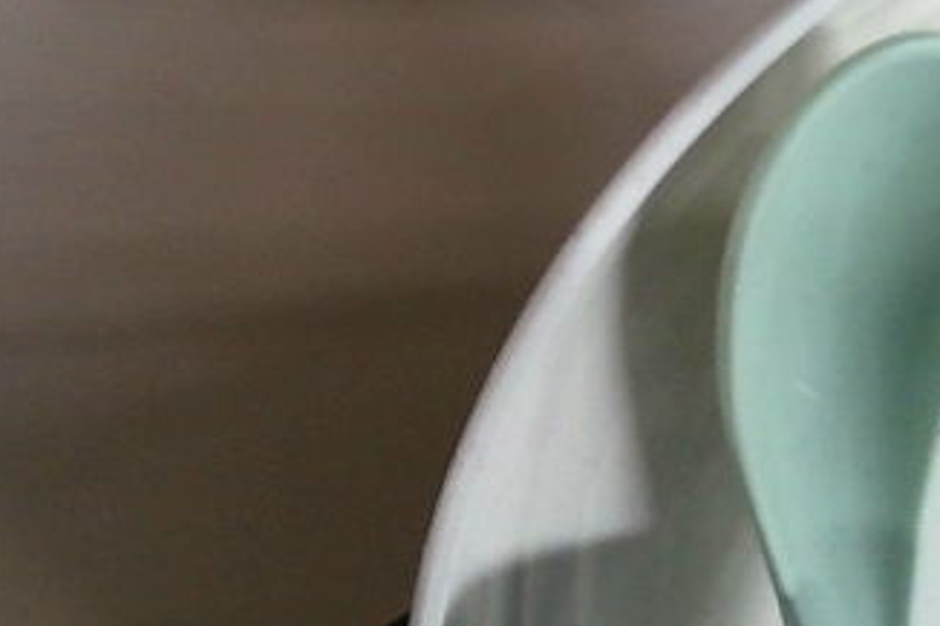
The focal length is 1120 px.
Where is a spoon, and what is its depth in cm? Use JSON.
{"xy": [872, 243], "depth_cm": 13.1}
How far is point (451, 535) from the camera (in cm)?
11.7
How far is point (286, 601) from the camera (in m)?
0.257
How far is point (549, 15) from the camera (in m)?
0.241
